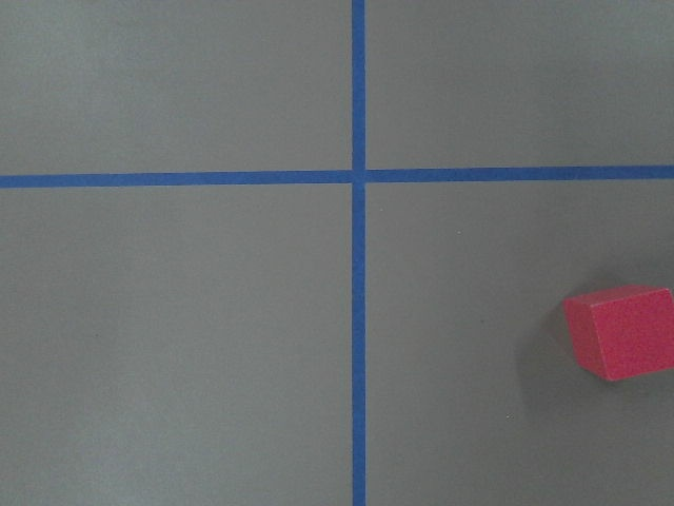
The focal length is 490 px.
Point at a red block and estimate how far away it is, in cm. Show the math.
Position in the image: (621, 327)
Opposite edges: (615, 288), (634, 375)
Span in pixels = sqrt((634 - 615)^2 + (375 - 288)^2) = 89 px
Physical span: about 5.9 cm
Distance = focal length * physical span / span in pixels = 490 * 5.9 / 89 = 32.5 cm
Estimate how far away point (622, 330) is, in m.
0.307
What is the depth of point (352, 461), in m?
0.371
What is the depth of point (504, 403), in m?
0.362
